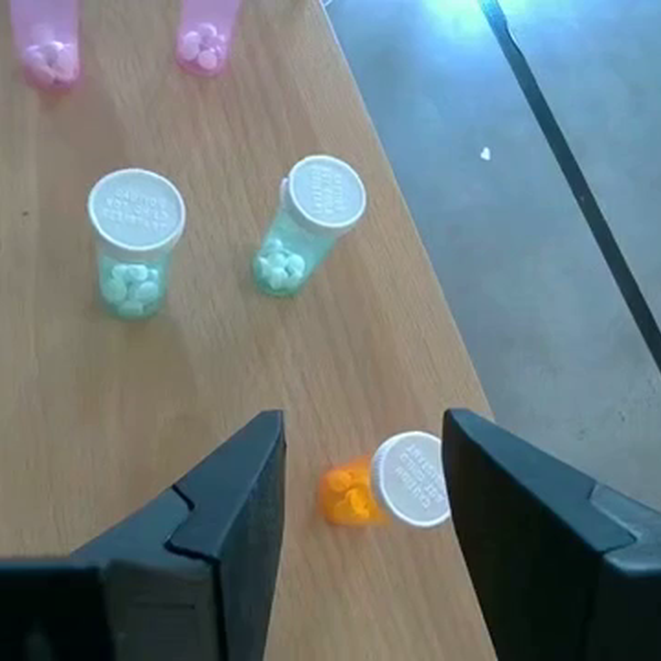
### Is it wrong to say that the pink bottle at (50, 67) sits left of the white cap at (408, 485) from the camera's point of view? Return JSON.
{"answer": "no"}

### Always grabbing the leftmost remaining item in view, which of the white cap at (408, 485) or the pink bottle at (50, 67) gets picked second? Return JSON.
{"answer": "the white cap"}

